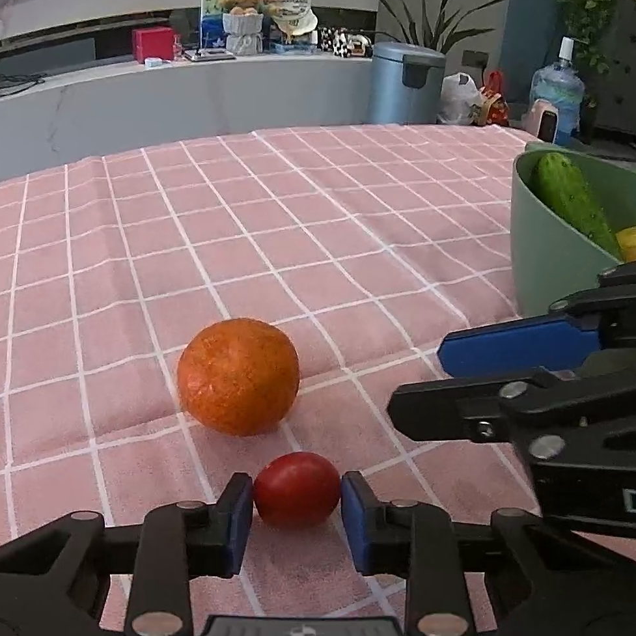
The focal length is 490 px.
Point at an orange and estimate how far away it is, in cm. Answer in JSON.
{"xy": [239, 370], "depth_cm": 17.7}
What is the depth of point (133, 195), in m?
0.36
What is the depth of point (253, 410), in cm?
17.9
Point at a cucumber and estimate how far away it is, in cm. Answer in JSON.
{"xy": [558, 181], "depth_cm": 24.5}
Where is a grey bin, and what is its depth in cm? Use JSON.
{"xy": [405, 73], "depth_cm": 130.3}
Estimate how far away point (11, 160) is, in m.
1.25
